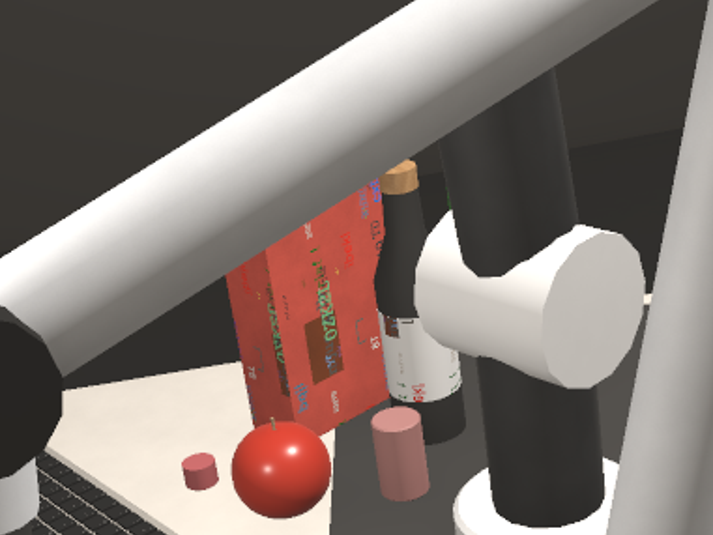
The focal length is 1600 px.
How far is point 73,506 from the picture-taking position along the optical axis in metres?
1.257

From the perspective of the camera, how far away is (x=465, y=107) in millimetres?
708

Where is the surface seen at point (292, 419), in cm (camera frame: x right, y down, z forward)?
(-5.2, 12.6, 131.8)

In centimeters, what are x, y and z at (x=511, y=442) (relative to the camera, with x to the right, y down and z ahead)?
(10.6, 11.9, 108.7)

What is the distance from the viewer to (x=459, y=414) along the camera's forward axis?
1.309 metres

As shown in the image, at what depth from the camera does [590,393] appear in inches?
42.64

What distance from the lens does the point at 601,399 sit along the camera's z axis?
133.6 centimetres

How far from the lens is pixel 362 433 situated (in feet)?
4.388

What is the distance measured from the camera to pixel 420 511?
1.213 m

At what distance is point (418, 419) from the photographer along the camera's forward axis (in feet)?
3.983

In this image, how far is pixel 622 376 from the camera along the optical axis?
4.484 feet
